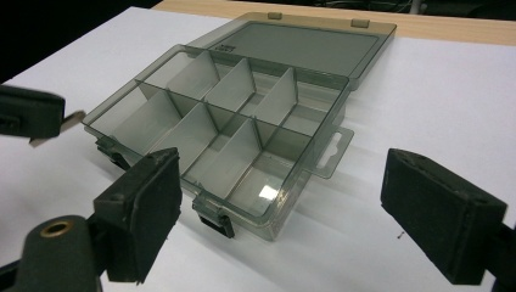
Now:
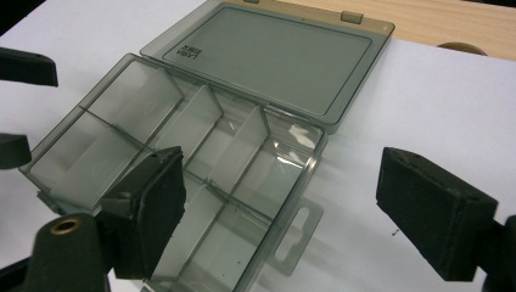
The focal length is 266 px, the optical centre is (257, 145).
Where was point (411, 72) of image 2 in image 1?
[414, 56]
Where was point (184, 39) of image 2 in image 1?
[220, 41]
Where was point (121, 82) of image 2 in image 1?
[169, 66]
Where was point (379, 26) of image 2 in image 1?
[383, 28]
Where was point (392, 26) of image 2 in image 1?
[394, 26]
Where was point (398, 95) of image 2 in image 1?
[405, 72]
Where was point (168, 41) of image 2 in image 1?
[208, 42]
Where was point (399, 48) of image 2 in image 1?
[402, 42]
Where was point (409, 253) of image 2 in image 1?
hidden
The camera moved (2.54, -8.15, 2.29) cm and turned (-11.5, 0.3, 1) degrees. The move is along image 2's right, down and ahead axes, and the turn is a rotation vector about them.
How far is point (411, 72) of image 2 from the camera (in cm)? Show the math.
In image 1: (414, 56)
Lens distortion: small
Without the rotation = (414, 56) rotated by (11.5, -0.3, -1) degrees = (425, -11)
Shift in y = -11 - 72 = -83 px
Pixels from centre = -11 - 145 = -156 px
Depth = (focal length * move down - pixels from centre * move ahead) / shift = (266 * (-8.15) - (-156) * 2.29) / (-83) = (-2167.9 - (-357.24)) / (-83) = -1810.66 / (-83) = 21.8 cm
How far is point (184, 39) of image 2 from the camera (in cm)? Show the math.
In image 1: (220, 41)
Lens distortion: small
Without the rotation = (220, 41) rotated by (11.5, -0.3, -1) degrees = (212, -26)
Shift in y = -26 - 39 = -65 px
Pixels from centre = -26 - 145 = -171 px
Depth = (focal length * move down - pixels from centre * move ahead) / shift = (266 * (-8.15) - (-171) * 2.29) / (-65) = (-2167.9 - (-391.59)) / (-65) = -1776.31 / (-65) = 27.3 cm
